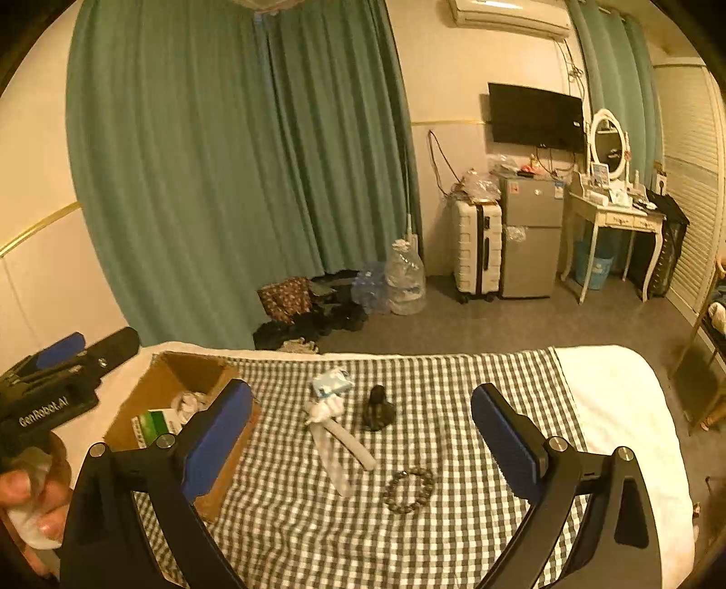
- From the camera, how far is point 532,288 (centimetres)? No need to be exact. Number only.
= 158
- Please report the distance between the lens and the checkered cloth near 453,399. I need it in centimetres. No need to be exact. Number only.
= 47
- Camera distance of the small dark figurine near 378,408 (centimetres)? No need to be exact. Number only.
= 45
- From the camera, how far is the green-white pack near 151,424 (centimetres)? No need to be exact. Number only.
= 36
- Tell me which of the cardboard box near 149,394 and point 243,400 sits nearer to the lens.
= point 243,400
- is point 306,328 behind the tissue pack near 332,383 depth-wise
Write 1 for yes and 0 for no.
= 1
